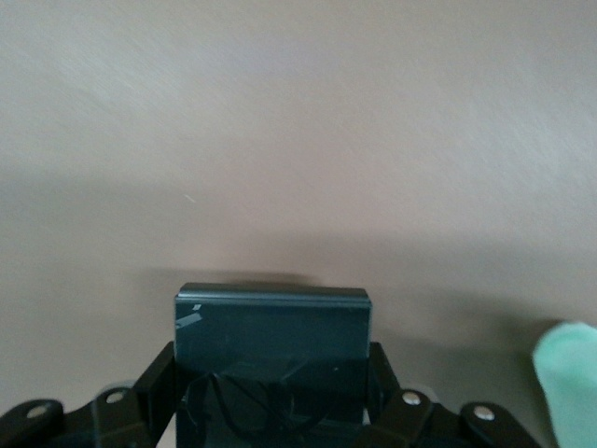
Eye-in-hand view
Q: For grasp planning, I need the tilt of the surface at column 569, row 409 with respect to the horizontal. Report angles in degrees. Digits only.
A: 87
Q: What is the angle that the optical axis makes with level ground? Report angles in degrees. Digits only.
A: 81
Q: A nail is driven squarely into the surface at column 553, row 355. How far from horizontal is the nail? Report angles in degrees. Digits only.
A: 7
